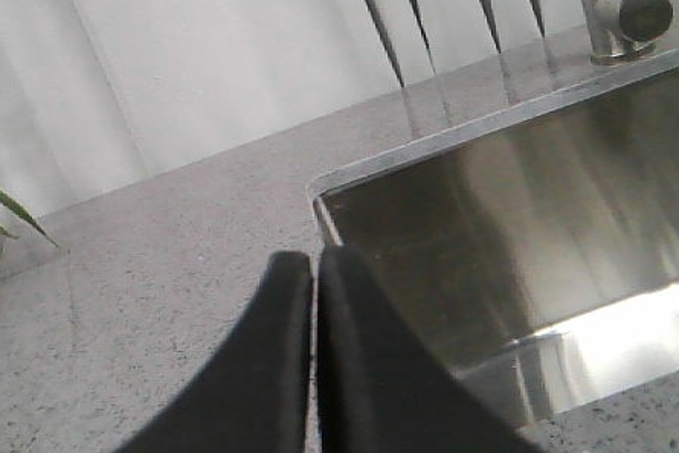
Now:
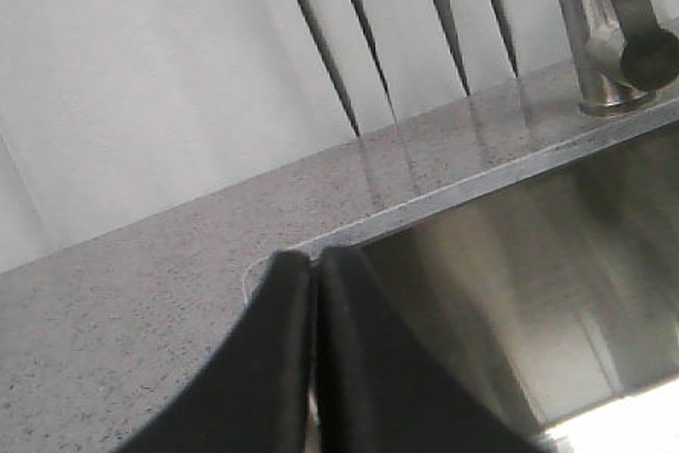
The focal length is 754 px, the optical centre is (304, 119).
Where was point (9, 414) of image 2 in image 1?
[131, 276]
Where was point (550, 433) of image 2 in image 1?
[556, 329]
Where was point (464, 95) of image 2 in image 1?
[496, 53]
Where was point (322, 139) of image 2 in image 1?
[372, 89]
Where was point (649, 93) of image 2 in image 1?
[648, 46]
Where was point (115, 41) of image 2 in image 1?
[201, 4]
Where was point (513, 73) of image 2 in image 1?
[540, 35]
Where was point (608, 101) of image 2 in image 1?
[613, 52]
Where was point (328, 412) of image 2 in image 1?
on the gripper
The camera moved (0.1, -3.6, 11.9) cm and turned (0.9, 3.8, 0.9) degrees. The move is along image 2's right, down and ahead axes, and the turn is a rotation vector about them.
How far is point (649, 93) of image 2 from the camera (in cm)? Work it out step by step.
Match in image 1: (648, 46)
Lens distortion: small
With the camera's turn undone = (648, 46) rotated by (-0.9, -3.8, -0.9) degrees = (588, 55)
Shift in x = 588 - 649 = -61 px
Pixels from centre = 588 - 304 = 284 px
Depth = (focal length * move right - pixels from centre * move ahead) / shift = (754 * 0.1 - 284 * 11.9) / (-61) = (75.4 - 3379.6) / (-61) = -3304.2 / (-61) = 54.2 cm
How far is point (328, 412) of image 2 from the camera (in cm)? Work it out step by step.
Match in image 1: it moves with the camera, so can't triangulate
Depth ≈ 9.9 cm
